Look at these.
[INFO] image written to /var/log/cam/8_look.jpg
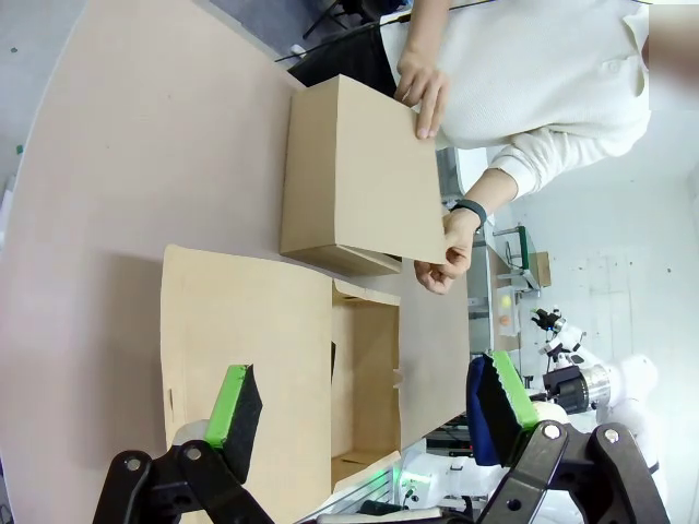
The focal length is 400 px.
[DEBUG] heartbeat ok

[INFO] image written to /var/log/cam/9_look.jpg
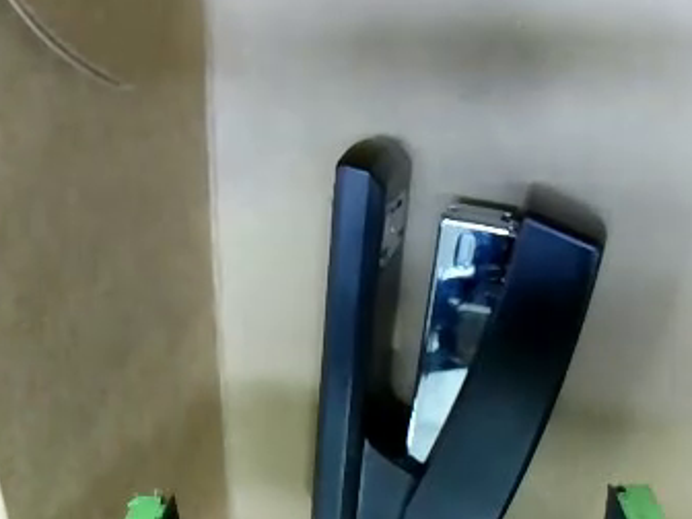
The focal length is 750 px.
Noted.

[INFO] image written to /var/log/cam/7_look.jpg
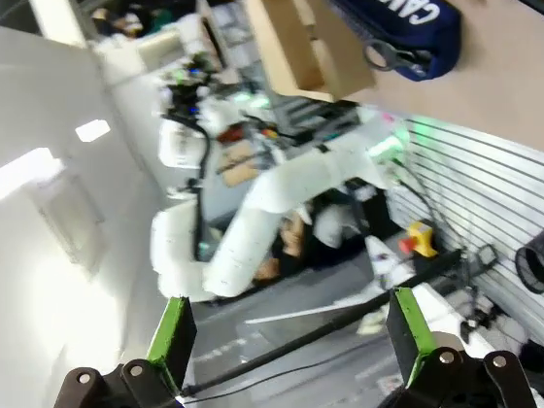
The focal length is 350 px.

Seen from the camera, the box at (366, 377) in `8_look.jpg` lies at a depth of 0.597 meters.
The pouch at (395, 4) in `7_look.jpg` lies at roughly 0.340 meters from the camera.
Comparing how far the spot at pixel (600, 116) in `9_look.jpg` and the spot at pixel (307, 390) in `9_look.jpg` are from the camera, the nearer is the spot at pixel (600, 116) in `9_look.jpg`.
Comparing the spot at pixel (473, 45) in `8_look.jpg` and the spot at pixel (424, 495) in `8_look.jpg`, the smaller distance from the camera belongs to the spot at pixel (473, 45) in `8_look.jpg`.
